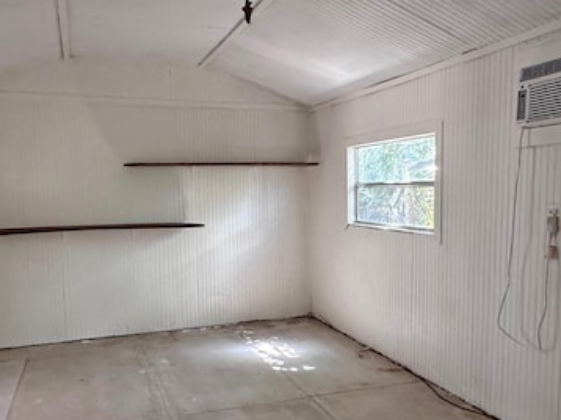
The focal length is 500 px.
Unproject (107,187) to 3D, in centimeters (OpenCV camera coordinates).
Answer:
(-171, -22, 486)

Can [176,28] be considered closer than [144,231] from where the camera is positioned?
Yes

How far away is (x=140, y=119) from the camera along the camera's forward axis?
498 cm

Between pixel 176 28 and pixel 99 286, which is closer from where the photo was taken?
pixel 176 28

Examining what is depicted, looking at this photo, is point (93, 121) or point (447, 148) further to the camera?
point (93, 121)

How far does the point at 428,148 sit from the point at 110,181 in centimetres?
297

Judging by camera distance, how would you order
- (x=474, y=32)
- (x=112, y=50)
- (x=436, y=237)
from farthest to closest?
1. (x=112, y=50)
2. (x=436, y=237)
3. (x=474, y=32)

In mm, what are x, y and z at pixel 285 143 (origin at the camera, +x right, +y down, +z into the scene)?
(50, -721, 5540)

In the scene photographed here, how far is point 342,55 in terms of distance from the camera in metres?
3.95

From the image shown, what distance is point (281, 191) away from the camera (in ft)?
18.2

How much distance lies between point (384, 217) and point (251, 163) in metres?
1.53

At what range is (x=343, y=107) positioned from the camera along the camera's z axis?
4.91 m

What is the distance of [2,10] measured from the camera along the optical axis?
3112 mm

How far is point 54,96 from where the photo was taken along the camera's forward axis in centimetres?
470

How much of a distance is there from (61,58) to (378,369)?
394 centimetres

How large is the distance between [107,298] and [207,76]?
248 cm

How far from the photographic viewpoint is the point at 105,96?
485 cm

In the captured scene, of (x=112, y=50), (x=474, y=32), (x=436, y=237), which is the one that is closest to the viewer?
(x=474, y=32)

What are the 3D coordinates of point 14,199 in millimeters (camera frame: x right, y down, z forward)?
(-2480, -92, 4568)

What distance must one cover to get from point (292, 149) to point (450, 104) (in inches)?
89.6

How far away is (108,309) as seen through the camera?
4.90m

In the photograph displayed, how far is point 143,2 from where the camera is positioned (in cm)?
337

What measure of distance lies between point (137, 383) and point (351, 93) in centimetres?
312
